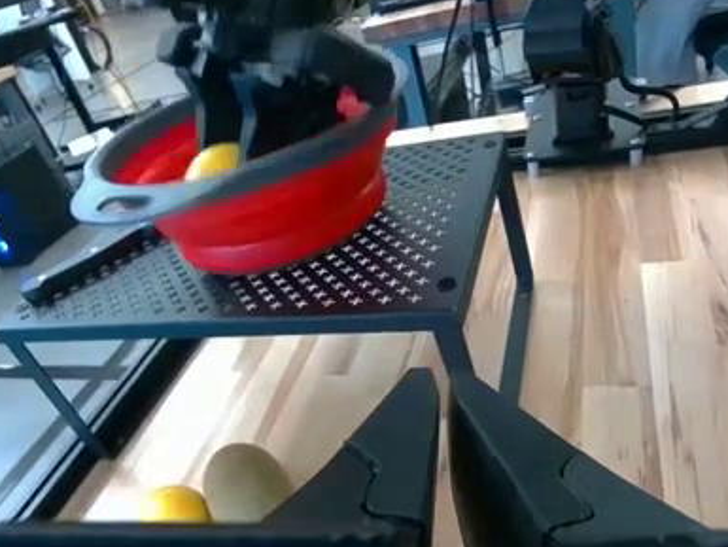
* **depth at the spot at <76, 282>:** 45.7 cm
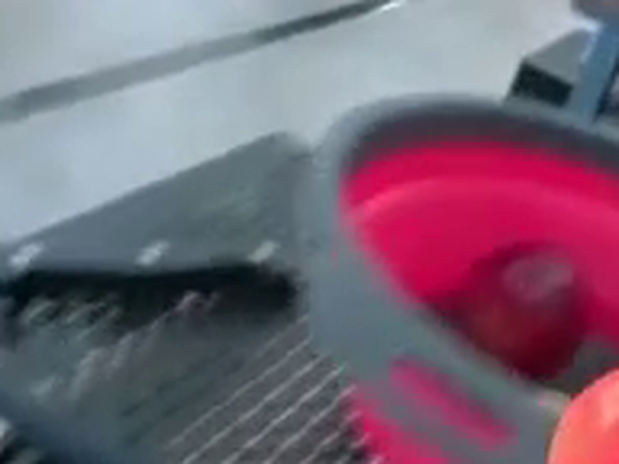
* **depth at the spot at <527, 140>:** 39.0 cm
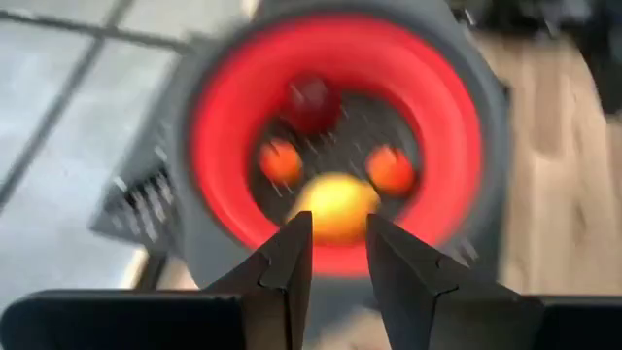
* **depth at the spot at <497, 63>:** 45.0 cm
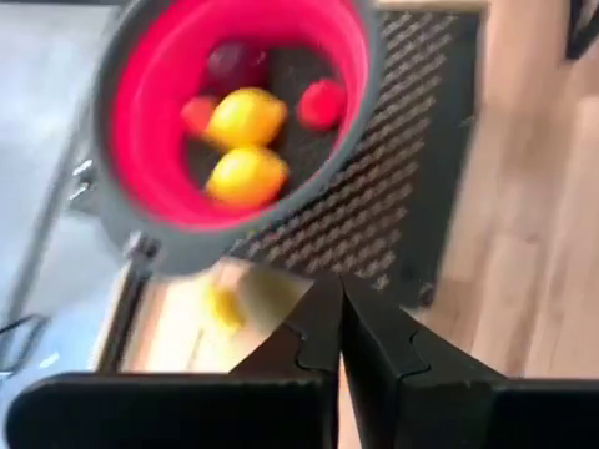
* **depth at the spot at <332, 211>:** 28.8 cm
